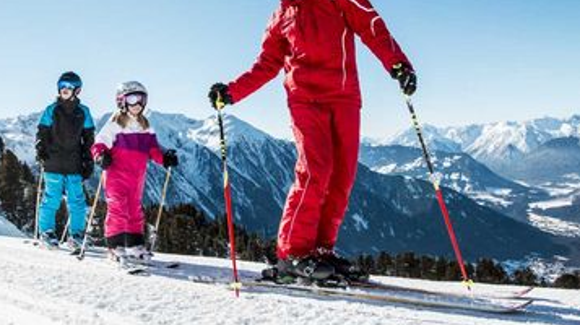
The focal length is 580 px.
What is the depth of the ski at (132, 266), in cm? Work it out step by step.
Endpoints: (116, 263), (148, 271)
True size ≈ 35.3 cm
Size in pixels = √((148 - 116)² + (271 - 263)²) = 33 px
Distance = focal length × true size / size in pixels = 580 × 35.3 / 33 = 620.4 cm
